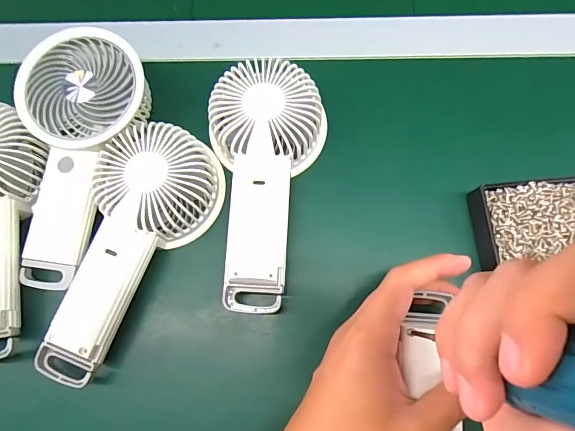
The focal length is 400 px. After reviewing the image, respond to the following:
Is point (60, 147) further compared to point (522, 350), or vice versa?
point (60, 147)

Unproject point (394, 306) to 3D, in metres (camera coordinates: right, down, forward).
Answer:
(0.058, 0.050, 0.216)

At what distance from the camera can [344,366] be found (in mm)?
207

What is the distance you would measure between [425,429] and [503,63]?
0.312 meters

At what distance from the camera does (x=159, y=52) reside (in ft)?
1.007

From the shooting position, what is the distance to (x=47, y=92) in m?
0.283

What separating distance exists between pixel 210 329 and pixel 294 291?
65 mm

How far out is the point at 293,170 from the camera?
0.975ft

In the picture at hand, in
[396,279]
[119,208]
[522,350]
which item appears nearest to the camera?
[522,350]

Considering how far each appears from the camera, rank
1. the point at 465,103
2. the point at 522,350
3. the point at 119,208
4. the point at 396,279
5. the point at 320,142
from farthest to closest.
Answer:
the point at 465,103
the point at 320,142
the point at 119,208
the point at 396,279
the point at 522,350

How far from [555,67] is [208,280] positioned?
0.344 m

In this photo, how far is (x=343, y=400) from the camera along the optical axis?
201mm

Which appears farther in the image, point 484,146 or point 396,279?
point 484,146

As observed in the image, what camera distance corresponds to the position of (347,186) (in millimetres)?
337

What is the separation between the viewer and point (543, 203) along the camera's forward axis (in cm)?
26.8

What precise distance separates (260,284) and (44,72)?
0.219 metres

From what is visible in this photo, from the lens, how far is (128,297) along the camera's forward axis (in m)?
0.263

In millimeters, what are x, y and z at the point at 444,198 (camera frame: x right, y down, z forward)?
(144, -16, 365)

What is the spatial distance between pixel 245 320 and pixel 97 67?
0.688 feet

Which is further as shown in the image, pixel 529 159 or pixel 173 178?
pixel 529 159

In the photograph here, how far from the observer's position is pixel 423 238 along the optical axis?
1.158 ft

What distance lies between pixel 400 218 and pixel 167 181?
0.202 m

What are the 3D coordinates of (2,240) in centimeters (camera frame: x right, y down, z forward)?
(-19.4, 1.7, 27.1)
